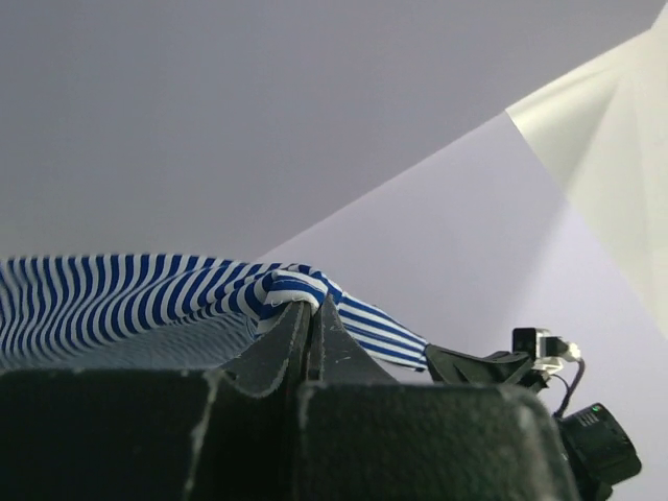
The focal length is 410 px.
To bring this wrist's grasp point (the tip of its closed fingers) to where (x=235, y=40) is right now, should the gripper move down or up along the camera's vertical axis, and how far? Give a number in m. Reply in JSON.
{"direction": "up", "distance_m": 0.252}

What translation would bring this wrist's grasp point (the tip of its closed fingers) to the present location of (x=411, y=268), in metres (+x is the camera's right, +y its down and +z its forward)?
(0.179, 0.016, 0.746)

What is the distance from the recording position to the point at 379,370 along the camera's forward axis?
81mm

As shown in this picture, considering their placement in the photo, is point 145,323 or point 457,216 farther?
point 457,216

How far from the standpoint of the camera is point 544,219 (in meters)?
0.840

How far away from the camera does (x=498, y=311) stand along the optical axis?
0.829 m

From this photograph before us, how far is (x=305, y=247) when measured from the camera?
0.977 metres

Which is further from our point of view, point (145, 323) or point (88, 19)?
point (88, 19)

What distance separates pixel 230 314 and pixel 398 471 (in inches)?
6.27

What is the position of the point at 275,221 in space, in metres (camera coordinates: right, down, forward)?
(-0.122, -0.067, 0.871)

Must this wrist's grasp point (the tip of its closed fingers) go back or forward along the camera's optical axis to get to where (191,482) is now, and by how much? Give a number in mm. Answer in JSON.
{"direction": "back", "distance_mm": 116}

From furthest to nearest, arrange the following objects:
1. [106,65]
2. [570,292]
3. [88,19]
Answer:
[570,292], [106,65], [88,19]

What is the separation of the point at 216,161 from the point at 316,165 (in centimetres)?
20.1

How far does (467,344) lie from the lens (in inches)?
32.81

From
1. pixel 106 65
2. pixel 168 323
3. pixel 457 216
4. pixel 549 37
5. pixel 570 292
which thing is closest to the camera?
pixel 168 323

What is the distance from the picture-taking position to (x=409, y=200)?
0.924m

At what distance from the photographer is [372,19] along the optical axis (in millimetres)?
505

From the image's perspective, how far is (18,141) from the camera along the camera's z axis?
0.437 meters

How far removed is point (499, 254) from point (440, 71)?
1.288 feet

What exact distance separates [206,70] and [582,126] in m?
0.873

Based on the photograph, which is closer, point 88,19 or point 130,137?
point 88,19

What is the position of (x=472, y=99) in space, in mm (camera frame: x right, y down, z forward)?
(272, -298, 789)

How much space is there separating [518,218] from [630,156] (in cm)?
32.8

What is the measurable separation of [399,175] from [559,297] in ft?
1.383

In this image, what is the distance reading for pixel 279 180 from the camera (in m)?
0.733

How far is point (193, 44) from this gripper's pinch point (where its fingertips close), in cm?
39.1

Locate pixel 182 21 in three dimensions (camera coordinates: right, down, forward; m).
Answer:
(-0.149, -0.229, 0.400)
